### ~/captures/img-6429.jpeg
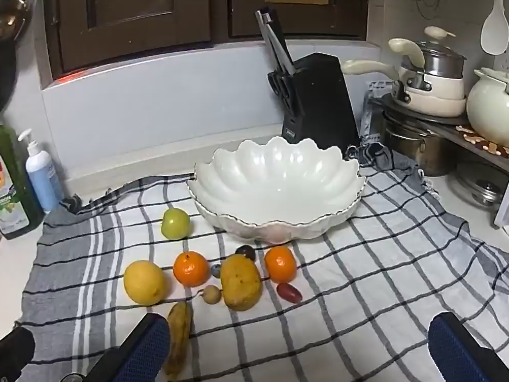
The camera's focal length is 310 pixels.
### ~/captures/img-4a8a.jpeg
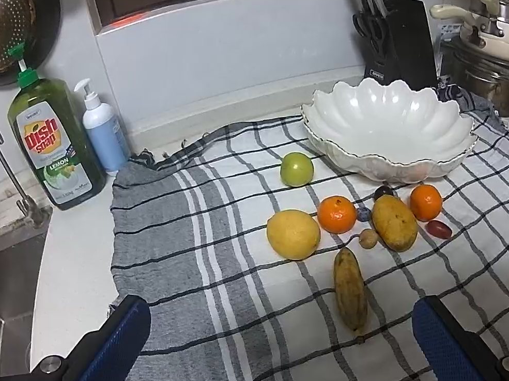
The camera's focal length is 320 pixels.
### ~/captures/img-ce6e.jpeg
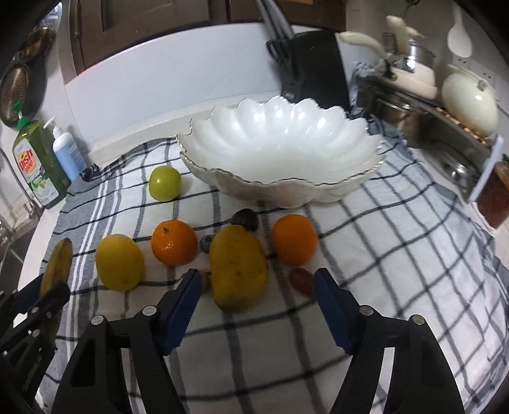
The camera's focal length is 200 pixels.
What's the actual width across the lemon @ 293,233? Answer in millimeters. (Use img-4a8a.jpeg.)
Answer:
59
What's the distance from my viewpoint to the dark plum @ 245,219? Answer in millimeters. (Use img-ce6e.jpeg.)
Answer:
199
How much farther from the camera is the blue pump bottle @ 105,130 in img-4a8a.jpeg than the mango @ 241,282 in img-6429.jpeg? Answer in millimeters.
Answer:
109
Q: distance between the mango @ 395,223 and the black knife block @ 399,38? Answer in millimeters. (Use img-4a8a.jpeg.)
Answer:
381
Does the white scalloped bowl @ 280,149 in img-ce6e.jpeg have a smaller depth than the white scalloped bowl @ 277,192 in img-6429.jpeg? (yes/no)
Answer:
yes
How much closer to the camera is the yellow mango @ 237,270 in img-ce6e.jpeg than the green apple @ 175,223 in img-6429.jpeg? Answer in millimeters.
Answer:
296
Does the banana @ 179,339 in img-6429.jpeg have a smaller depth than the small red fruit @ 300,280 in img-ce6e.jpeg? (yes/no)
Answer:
no
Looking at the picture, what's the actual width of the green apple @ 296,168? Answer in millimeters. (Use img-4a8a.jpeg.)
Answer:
48
